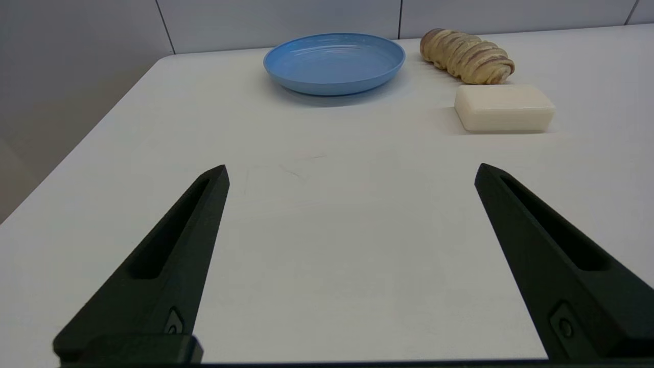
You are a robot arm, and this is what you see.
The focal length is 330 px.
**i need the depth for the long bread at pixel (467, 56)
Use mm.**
425 mm

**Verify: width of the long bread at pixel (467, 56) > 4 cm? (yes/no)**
yes

